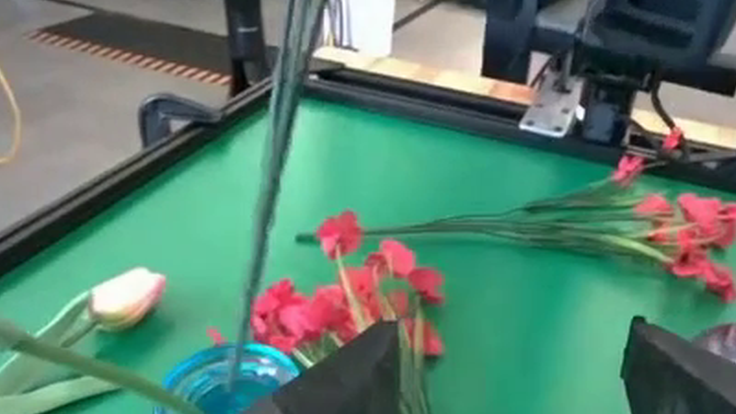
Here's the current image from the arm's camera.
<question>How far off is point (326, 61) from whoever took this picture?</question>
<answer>764 mm.</answer>
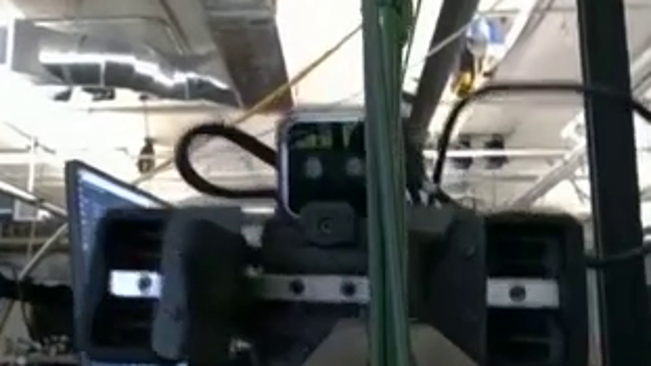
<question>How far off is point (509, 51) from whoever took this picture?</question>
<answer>4181 mm.</answer>
